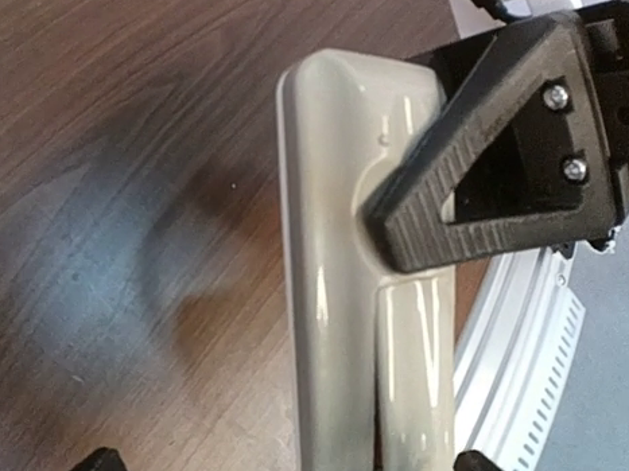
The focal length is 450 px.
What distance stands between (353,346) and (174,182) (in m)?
0.195

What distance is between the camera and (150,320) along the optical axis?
0.765 feet

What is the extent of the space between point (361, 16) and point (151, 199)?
0.262 meters

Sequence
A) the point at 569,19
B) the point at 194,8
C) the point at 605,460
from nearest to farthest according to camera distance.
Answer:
1. the point at 569,19
2. the point at 194,8
3. the point at 605,460

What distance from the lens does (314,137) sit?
97mm

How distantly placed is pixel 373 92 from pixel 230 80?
22.8 centimetres

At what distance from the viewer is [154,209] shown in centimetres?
25.2

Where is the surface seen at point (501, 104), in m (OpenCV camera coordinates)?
(0.046, -0.032, 0.102)

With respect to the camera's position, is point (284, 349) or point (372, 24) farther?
point (372, 24)

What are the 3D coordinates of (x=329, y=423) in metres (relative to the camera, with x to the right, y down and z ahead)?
(0.004, 0.044, 0.100)

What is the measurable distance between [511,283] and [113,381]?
1.037ft

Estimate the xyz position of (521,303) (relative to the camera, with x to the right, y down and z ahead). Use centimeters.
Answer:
(18.1, 5.8, 36.4)

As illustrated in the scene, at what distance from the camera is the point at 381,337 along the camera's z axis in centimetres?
10.0

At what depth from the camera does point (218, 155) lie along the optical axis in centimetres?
28.0

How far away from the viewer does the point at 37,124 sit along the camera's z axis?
0.762ft

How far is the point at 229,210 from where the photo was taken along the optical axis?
0.272m

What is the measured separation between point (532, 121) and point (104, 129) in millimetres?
234

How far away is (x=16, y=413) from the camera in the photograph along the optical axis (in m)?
0.186

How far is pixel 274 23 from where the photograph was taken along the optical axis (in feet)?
1.096

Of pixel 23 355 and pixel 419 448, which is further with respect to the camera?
pixel 23 355

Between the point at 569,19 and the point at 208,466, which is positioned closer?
the point at 569,19

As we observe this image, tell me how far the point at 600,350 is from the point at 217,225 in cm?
40.3

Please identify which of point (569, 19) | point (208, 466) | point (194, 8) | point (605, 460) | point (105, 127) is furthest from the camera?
point (605, 460)
